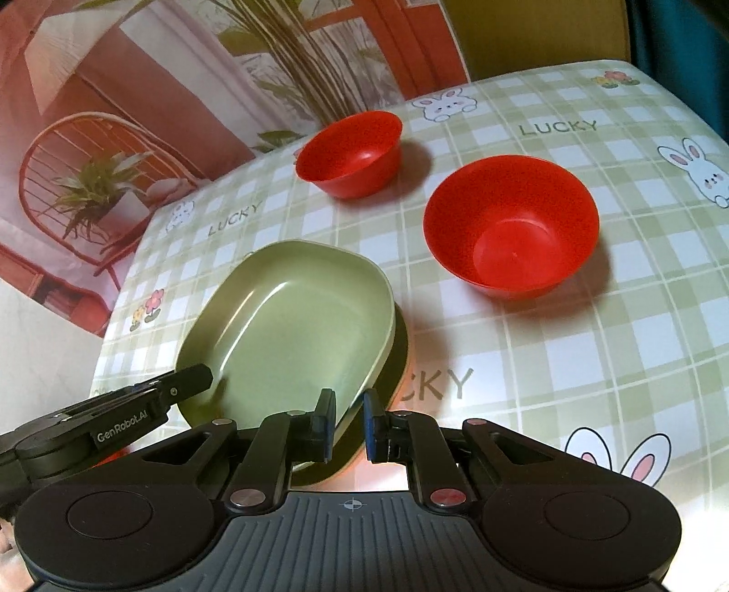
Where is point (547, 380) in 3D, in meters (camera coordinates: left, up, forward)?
(-0.125, -0.039, 0.189)

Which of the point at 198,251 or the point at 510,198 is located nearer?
the point at 510,198

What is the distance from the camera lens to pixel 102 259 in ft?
2.35

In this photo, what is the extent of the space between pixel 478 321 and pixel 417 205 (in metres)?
0.14

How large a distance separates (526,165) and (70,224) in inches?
34.37

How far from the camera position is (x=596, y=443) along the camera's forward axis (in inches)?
6.16

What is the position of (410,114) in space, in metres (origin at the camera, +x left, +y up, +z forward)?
(-0.079, 0.271, 0.391)

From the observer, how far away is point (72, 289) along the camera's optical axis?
0.75 m

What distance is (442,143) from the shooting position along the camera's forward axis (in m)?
0.34

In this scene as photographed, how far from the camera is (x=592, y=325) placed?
0.618 feet

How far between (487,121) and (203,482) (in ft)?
1.36

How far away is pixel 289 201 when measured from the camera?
0.40 meters

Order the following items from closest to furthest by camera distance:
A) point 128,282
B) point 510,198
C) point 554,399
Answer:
1. point 554,399
2. point 510,198
3. point 128,282

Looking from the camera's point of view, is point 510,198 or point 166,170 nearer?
point 510,198

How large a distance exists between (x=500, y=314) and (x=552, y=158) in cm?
18.1

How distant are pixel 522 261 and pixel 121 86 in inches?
23.95

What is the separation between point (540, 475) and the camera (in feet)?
0.19

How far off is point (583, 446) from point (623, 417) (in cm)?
3.2

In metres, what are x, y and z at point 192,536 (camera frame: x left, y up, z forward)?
(0.026, -0.035, 0.043)

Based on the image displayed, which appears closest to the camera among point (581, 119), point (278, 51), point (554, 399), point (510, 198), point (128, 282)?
point (554, 399)

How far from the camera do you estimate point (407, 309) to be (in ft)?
0.85

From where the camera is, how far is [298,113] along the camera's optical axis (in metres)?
0.49

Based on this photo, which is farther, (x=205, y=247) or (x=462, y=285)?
(x=205, y=247)
